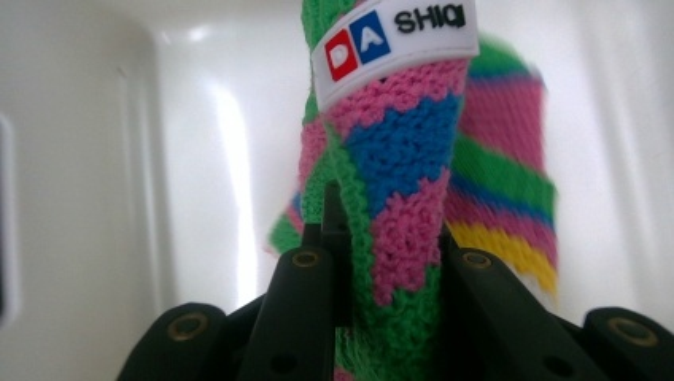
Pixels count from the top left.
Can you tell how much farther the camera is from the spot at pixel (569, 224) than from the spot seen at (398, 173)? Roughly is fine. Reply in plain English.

3 in.

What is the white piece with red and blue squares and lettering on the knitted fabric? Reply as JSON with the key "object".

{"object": "label"}

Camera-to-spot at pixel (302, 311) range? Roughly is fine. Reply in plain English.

That's 2 in.

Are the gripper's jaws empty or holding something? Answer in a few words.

Holding something

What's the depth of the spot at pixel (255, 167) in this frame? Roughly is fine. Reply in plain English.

Close to 6 in.

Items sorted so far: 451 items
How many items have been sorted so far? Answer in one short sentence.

So far, 451 items have been sorted.

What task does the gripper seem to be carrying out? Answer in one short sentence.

The gripper seems to be picking up or handling a striped knitted item in a white container.

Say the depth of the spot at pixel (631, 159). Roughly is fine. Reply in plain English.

It's about 6 in away.

